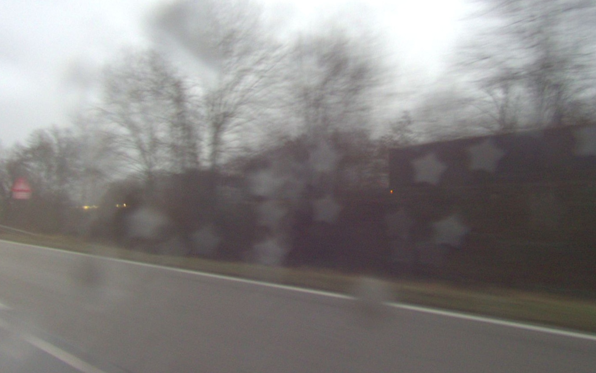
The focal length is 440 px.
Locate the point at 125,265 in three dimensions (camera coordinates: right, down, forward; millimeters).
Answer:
(-4291, 1897, 10979)

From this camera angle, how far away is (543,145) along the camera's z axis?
1021 centimetres

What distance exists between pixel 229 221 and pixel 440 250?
7357 mm

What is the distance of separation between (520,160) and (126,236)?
592 inches

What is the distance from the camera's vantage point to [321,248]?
40.3ft

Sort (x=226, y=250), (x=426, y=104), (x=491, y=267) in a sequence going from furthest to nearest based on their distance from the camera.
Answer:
(x=226, y=250)
(x=426, y=104)
(x=491, y=267)

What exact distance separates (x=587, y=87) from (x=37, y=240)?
1957cm

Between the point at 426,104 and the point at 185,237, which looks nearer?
the point at 426,104

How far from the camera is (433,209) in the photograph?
10.8 m

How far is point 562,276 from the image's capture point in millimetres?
8715

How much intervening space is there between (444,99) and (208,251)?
951cm

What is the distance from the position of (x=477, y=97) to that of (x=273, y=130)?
710cm

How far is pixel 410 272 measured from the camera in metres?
10.8

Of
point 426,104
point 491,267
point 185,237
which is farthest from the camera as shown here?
point 185,237

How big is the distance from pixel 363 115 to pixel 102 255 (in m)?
8.43

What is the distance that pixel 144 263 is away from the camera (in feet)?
35.8

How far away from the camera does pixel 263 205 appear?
13.5m

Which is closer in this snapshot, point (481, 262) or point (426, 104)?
point (481, 262)

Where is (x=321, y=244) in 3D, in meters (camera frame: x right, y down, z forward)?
(0.67, 1.59, 12.48)

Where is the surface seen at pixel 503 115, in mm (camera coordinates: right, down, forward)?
(5881, -1967, 12765)

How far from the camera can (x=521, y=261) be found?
9354mm

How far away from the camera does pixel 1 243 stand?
17.3m

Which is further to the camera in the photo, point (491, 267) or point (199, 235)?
point (199, 235)
